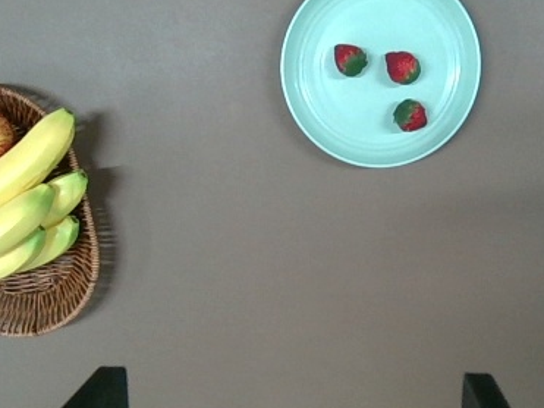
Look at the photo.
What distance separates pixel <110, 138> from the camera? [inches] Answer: 24.9 in
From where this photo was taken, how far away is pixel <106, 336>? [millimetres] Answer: 689 mm
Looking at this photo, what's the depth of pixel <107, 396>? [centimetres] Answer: 14.3 cm
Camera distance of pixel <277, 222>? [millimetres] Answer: 630 mm
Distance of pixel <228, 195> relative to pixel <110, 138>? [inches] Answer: 5.5 in
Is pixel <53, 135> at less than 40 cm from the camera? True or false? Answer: False
